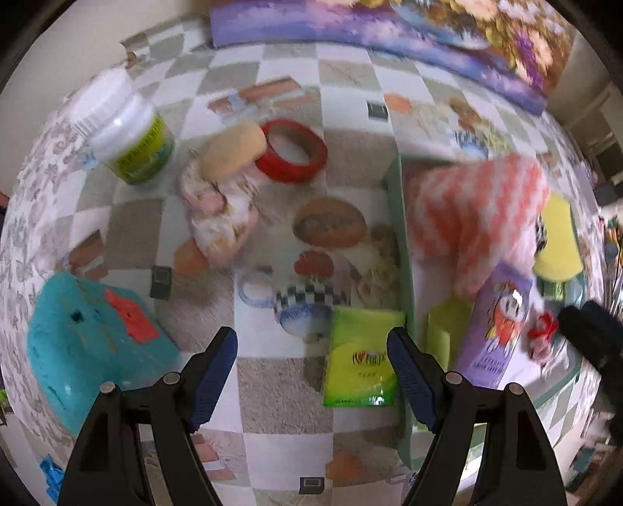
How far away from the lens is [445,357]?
0.128 m

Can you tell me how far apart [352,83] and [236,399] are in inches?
12.35

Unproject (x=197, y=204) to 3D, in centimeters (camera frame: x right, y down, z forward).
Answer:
(-7.7, -4.3, 14.7)

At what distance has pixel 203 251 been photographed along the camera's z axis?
0.149 meters

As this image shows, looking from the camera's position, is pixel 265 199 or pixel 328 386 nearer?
pixel 328 386

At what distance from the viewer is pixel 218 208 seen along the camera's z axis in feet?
0.480

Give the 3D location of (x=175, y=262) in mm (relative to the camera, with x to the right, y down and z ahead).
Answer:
(-102, -4, 161)

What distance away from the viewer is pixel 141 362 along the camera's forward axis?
0.324 ft

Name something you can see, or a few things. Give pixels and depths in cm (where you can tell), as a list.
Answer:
- tan sponge (232, 150): 13.2 cm
- teal plush (90, 343)
- red tape roll (294, 150): 17.9 cm
- green tissue pack (362, 358): 13.4 cm
- tray (401, 241): 14.9 cm
- green label (143, 153): 12.8 cm

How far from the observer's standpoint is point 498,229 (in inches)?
4.15

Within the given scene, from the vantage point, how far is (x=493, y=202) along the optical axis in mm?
106

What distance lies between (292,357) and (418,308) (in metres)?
0.097

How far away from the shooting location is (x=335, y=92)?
0.194m

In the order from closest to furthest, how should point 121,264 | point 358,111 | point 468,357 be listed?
point 468,357 → point 121,264 → point 358,111

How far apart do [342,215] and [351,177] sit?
3.5 cm

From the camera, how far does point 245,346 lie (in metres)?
0.155

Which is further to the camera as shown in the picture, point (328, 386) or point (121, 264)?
point (121, 264)

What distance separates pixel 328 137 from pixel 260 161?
0.071 metres
